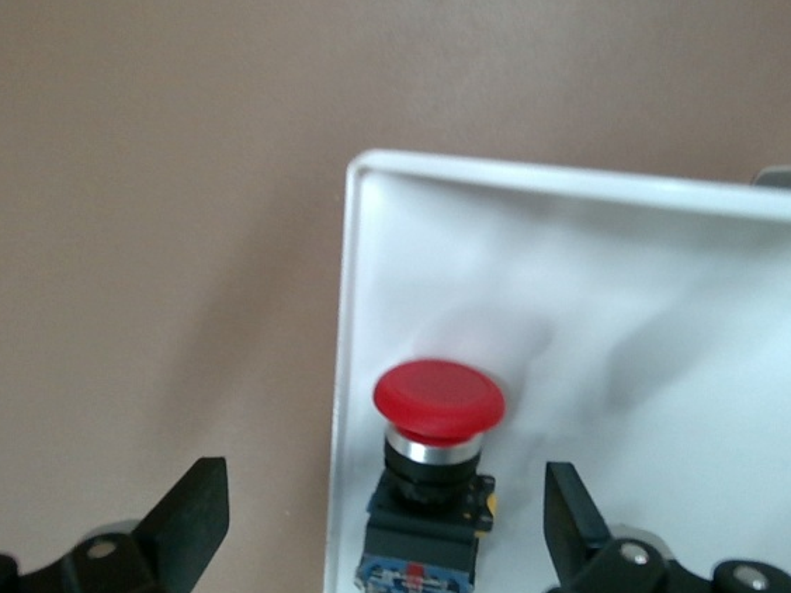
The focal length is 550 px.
Operator: Along the gripper's own up/down axis, how far is the button from the gripper's pointing line? A rough figure will do. Reply in plain English.
Robot: Around 1 inch up, I think.
Operator: What's the distance to the button from the camera position? A rough figure will do. Reply in plain English.
Robot: Looks like 6 inches.
Operator: Camera view: the button left or right of the gripper? Reply in plain English.
Robot: Looks like right.
